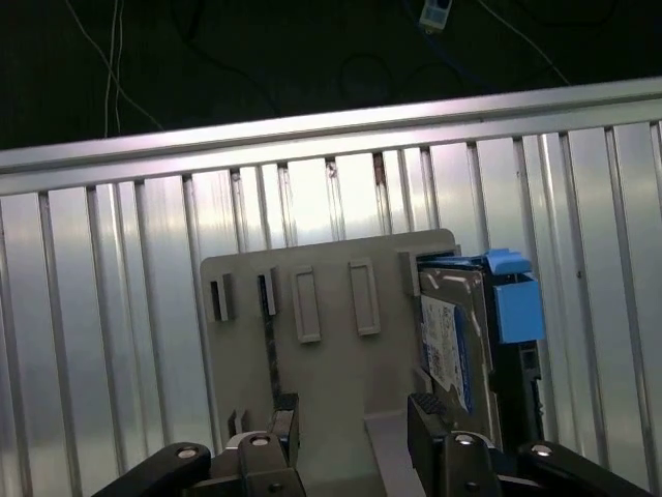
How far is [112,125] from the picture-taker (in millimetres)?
1169

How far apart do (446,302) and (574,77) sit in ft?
4.173

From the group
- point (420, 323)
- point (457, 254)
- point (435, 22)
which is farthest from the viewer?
point (435, 22)

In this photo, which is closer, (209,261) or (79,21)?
(209,261)

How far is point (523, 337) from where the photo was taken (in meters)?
0.181

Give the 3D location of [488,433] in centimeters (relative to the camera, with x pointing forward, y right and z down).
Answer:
(19.5, 7.7, 8.6)

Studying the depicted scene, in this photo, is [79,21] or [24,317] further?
[79,21]

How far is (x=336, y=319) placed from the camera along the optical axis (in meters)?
0.329

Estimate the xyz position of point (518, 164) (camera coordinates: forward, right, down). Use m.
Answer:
(0.350, 0.163, -0.076)

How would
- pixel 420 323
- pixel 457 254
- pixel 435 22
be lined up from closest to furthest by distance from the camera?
pixel 420 323, pixel 457 254, pixel 435 22

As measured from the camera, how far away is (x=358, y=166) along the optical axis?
1.122 feet

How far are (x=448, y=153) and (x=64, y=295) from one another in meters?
0.338

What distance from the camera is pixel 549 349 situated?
34.1 cm

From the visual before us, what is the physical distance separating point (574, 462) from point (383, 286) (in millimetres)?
229

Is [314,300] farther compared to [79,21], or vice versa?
[79,21]

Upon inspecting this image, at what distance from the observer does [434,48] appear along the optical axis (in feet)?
3.866

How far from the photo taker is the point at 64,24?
1175 mm

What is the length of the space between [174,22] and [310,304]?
3.895 ft

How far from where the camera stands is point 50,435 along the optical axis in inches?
13.03

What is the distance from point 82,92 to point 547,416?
1.359 m

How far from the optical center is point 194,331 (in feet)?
1.102

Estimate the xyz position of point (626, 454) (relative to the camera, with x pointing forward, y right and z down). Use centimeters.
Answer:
(33.9, 24.9, 16.8)

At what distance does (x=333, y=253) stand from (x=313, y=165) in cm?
7.6
